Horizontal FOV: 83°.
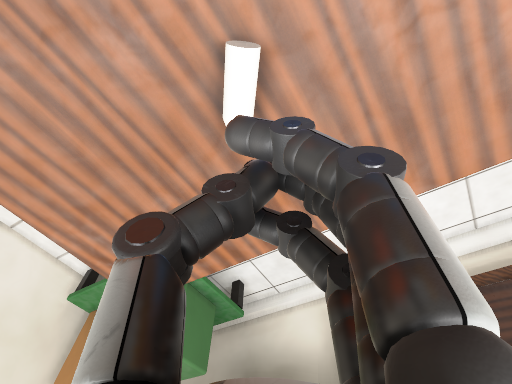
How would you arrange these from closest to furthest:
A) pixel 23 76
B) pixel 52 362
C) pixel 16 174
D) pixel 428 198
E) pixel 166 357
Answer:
pixel 166 357
pixel 23 76
pixel 16 174
pixel 428 198
pixel 52 362

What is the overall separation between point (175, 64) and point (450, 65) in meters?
0.306

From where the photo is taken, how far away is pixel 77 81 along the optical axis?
1.104 ft

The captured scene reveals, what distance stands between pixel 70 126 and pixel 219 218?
0.363m

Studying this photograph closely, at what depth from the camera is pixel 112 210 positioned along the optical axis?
1.494 ft

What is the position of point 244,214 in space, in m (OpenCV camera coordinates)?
(-0.004, 0.009, 0.111)

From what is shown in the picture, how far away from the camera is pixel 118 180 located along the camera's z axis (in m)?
0.420

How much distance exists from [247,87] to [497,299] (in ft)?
4.927

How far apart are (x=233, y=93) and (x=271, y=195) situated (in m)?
0.214

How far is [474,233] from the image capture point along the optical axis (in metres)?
1.532

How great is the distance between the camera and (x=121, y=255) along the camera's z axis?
0.086 m

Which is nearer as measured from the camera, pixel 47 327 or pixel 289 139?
pixel 289 139

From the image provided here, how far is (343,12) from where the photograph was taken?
29.0 cm

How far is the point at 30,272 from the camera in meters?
1.603

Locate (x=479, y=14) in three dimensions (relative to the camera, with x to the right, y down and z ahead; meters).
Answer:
(0.225, -0.179, 0.289)

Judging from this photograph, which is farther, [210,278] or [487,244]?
[210,278]

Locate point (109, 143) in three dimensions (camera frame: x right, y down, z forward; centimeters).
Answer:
(-19.6, -6.5, 38.4)

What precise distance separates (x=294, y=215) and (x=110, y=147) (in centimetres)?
34.2

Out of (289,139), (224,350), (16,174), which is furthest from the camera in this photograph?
(224,350)

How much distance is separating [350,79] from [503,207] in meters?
1.619

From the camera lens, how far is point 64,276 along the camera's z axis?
1756 mm

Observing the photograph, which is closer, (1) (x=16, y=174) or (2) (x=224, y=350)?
(1) (x=16, y=174)

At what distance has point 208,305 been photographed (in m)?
1.571
